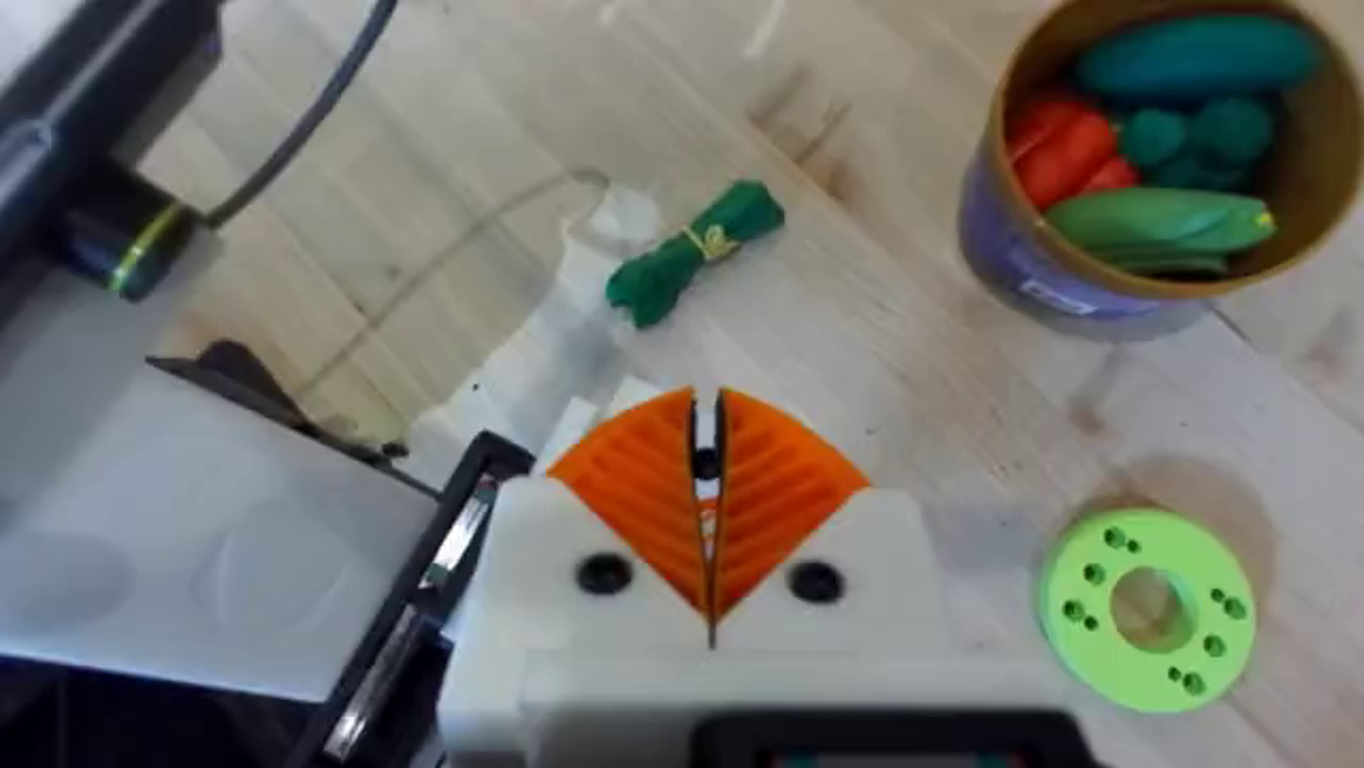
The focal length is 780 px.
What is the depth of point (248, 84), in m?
0.463
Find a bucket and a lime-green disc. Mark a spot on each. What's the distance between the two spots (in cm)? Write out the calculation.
Bucket: pixel (1002, 225), depth: about 33.4 cm
Lime-green disc: pixel (1154, 609), depth: about 36.7 cm
Difference across the image: about 19.4 cm
Depth difference = 36.7 - 33.4 = 3.3 cm
Distance = sqrt(difference across the image^2 + depth difference^2) = sqrt(19.4^2 + 3.3^2) = 19.7 cm
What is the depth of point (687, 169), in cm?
42.7
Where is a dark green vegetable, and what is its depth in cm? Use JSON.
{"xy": [693, 244], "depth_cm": 39.8}
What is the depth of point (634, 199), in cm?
42.7
